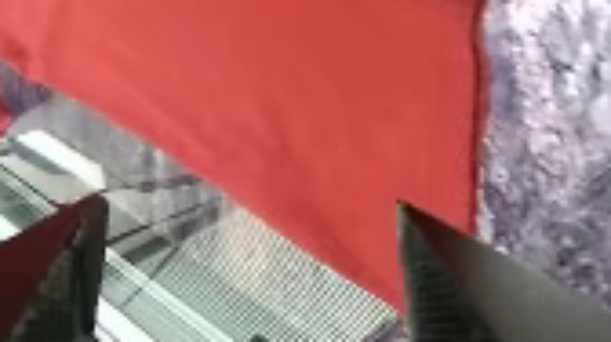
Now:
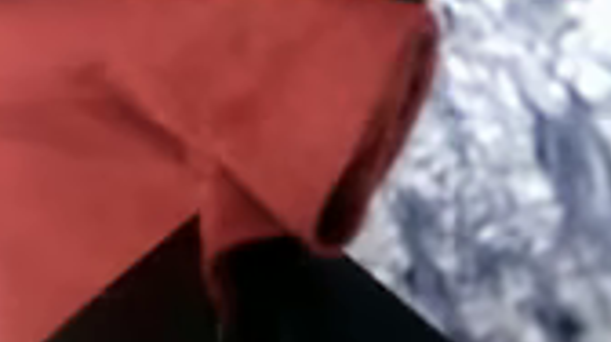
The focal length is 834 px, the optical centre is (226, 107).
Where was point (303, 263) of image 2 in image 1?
on the gripper
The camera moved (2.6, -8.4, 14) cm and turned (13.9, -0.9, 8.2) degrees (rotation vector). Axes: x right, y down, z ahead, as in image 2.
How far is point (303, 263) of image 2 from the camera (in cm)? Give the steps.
In image 1: it moves with the camera, so can't triangulate
Depth ≈ 12.4 cm
